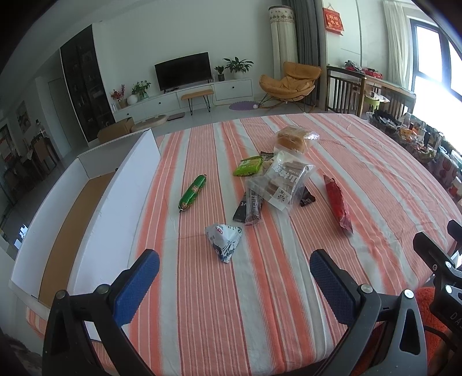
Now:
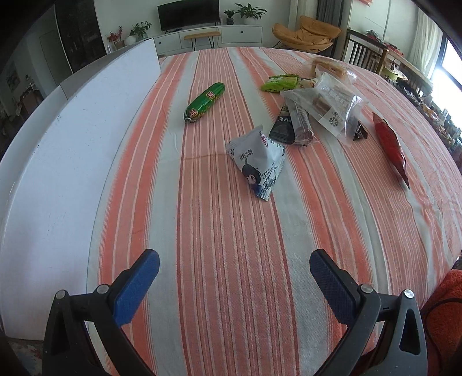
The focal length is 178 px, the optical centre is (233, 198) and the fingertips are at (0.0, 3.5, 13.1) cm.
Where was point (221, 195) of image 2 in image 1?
[202, 262]
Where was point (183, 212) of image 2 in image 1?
[180, 273]
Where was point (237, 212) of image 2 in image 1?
[210, 271]
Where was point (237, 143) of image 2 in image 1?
[209, 230]
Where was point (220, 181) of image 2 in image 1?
[201, 252]
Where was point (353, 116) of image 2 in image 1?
[302, 186]
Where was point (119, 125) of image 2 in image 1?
[136, 211]
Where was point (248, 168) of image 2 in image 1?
[214, 245]
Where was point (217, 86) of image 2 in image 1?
[200, 179]
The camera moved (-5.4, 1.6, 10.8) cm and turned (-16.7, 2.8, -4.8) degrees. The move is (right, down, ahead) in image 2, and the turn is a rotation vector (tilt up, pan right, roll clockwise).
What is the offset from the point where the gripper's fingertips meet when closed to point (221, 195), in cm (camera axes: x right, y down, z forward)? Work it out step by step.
Match in image 1: (202, 262)
Lens distortion: too large to triangulate
Depth by eye ≈ 15.5 cm
Right of the camera = (x − centre x) × depth ÷ focal length = (221 − 233) × 15.5 ÷ 178 = -1.0 cm
Down from the camera = (y − centre y) × depth ÷ focal length = (195 − 198) × 15.5 ÷ 178 = -0.3 cm
From the fingertips = (right, down, depth) − fingertips = (-1.0, -0.3, 15.5) − (0.0, 3.5, 13.1) = (-1.0, -3.8, 2.4) cm
Between the fingers? no
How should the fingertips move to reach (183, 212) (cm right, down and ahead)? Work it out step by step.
Match in image 1: (180, 273)
Lens distortion: too large to triangulate
Depth by eye ≈ 14.8 cm
Right of the camera ≈ -4.3 cm
Down from the camera ≈ 1.1 cm
From the fingertips = (right, down, depth) − fingertips = (-4.3, 1.1, 14.8) − (0.0, 3.5, 13.1) = (-4.3, -2.4, 1.7) cm
Between the fingers? no
